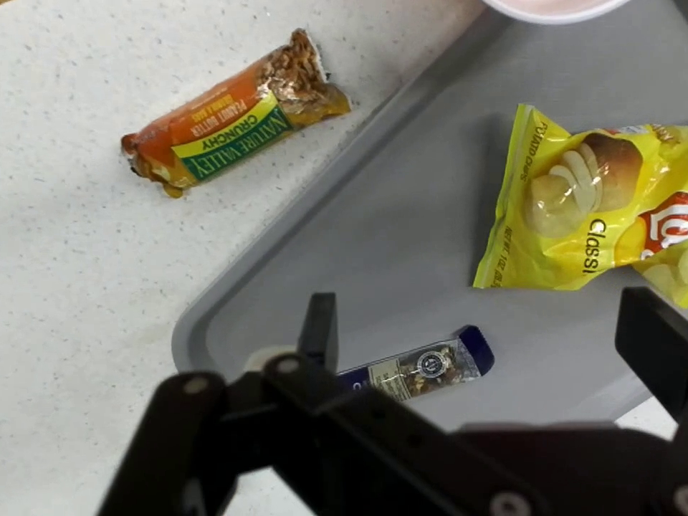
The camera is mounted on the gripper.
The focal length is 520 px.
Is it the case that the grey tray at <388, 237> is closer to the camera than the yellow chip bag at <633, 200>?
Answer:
Nope.
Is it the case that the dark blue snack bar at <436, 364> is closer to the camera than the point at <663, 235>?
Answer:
Nope.
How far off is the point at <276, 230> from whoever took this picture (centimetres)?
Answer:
The point at <276, 230> sits about 32.9 centimetres away.
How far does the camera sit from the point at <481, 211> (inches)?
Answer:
Roughly 13.3 inches from the viewpoint.
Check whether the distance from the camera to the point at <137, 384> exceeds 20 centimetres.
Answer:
Yep.
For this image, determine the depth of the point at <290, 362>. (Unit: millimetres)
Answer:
I'd say 114 millimetres.
